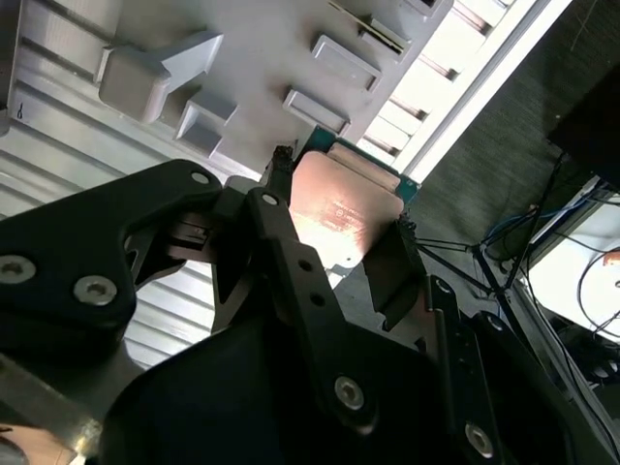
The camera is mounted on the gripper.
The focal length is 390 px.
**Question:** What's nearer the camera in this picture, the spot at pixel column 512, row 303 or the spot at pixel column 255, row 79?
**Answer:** spot at pixel column 255, row 79

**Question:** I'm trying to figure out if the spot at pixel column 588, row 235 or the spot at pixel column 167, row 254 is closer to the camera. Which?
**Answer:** spot at pixel column 167, row 254

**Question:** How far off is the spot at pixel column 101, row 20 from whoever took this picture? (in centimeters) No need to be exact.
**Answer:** 31

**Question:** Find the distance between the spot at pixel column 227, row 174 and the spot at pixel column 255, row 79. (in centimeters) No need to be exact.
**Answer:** 10

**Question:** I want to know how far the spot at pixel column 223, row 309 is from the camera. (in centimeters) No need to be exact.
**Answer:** 10

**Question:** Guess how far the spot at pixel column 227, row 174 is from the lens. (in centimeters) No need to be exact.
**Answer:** 38

